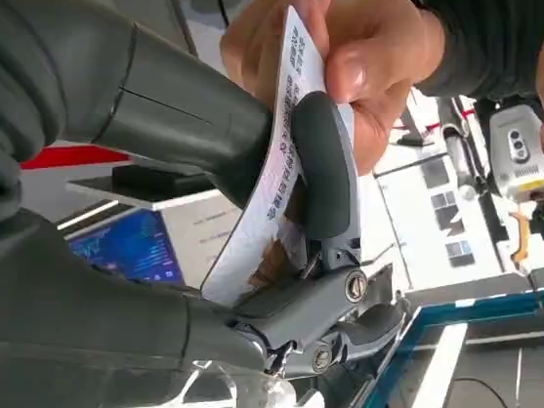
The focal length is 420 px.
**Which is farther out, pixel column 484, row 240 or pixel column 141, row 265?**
Pixel column 141, row 265

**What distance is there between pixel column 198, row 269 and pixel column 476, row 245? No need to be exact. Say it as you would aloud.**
Four hundred four centimetres

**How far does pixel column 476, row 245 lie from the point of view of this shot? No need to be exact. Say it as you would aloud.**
Five hundred thirty-seven centimetres

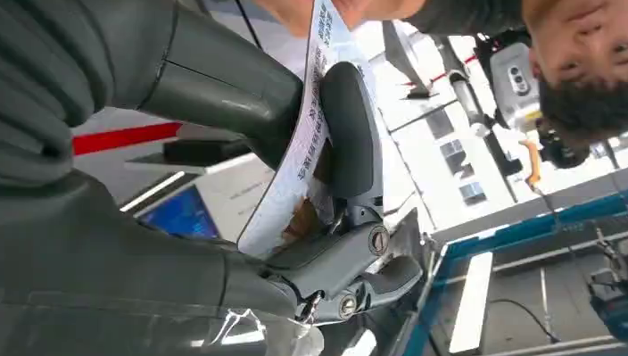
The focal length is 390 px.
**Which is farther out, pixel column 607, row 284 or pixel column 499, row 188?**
Pixel column 499, row 188

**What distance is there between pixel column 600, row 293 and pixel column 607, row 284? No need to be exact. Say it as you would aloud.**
Six centimetres

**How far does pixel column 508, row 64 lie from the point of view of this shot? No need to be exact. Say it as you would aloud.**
One hundred sixty-six centimetres

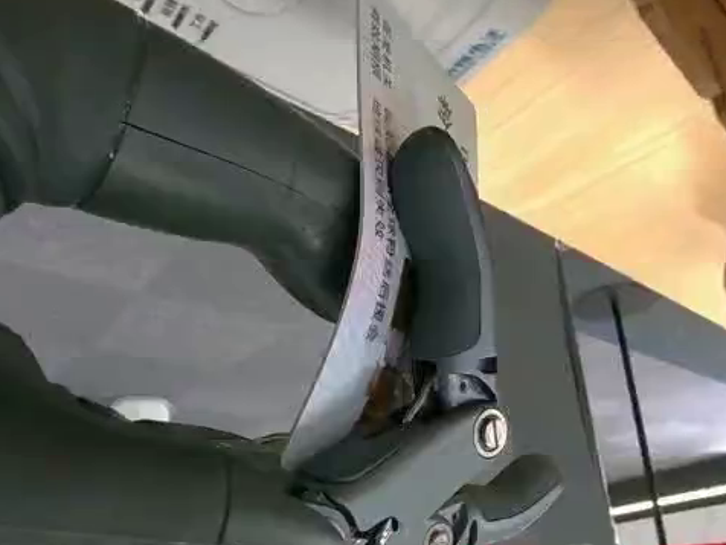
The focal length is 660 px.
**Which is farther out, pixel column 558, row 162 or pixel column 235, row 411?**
Pixel column 235, row 411

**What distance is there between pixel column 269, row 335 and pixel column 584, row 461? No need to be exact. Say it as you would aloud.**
One hundred thirty-five centimetres

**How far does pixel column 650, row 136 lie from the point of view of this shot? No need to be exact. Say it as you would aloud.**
Twenty-nine centimetres

